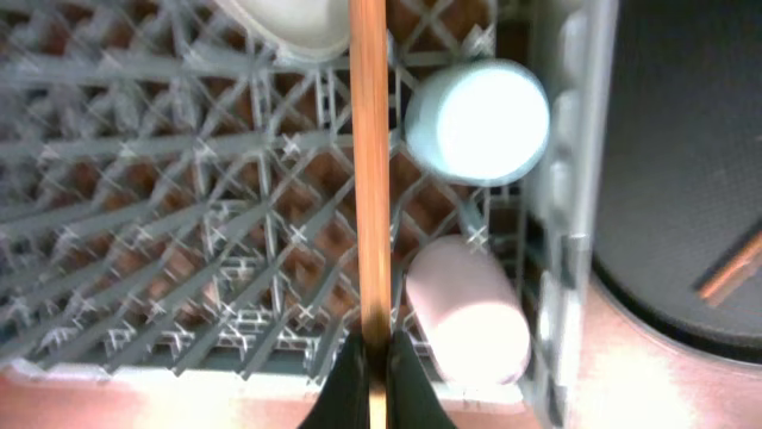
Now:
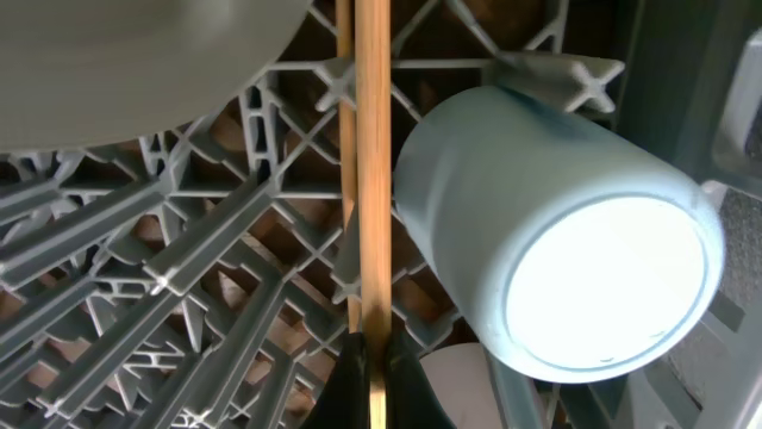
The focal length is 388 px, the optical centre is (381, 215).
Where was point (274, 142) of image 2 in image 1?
[334, 107]
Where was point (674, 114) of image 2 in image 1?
[548, 70]
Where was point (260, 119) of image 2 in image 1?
[326, 94]
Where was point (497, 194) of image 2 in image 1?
[446, 84]
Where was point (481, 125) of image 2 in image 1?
[446, 72]
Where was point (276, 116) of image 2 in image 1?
[336, 92]
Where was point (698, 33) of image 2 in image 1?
[551, 29]
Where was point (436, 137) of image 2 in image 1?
[425, 86]
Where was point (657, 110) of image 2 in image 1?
[543, 71]
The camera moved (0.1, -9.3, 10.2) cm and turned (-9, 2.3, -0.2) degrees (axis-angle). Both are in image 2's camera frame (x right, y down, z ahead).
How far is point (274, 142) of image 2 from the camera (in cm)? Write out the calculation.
In image 1: (334, 107)
Lens distortion: small
Corrected for the turn = (334, 107) rotated by (9, -2.3, 0.2) degrees = (315, 37)
Shift in y = 37 − 142 = -105 px
Pixels from centre = 37 − 215 = -178 px
Depth = (focal length × move down − pixels from centre × move ahead) ÷ shift = (388 × (-9.3) − (-178) × 10.2) ÷ (-105) = (-3608.4 − (-1815.6)) ÷ (-105) = -1792.8 ÷ (-105) = 17.1 cm
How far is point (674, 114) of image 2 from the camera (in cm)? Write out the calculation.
In image 1: (548, 70)
Lens distortion: small
Corrected for the turn = (548, 70) rotated by (9, -2.3, 0.2) degrees = (542, -1)
Shift in x = 542 − 674 = -132 px
Pixels from centre = 542 − 381 = 161 px
Depth = (focal length × move right − pixels from centre × move ahead) ÷ shift = (388 × 0.1 − 161 × 10.2) ÷ (-132) = (38.8 − 1642.2) ÷ (-132) = -1603.4 ÷ (-132) = 12.1 cm
